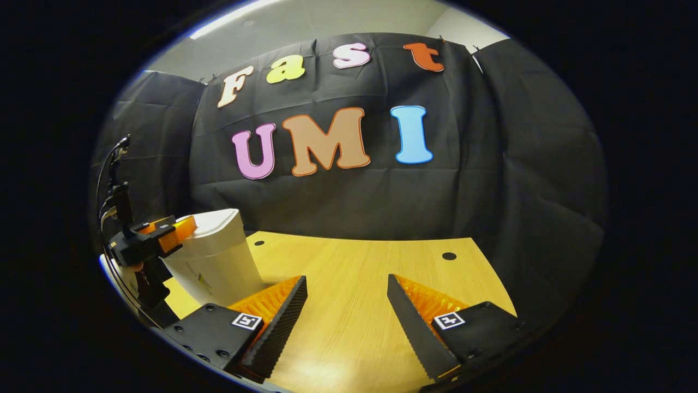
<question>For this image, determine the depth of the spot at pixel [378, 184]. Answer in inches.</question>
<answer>About 28.7 inches</answer>
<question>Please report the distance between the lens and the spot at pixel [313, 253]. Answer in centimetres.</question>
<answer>About 67.1 centimetres</answer>
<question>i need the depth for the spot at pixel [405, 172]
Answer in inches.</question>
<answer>About 27.2 inches</answer>
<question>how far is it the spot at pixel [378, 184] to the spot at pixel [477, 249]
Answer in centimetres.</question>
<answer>About 51.0 centimetres</answer>
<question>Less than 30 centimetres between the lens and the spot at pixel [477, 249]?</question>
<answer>No</answer>
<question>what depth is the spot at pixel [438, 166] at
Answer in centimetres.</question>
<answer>About 64.8 centimetres</answer>
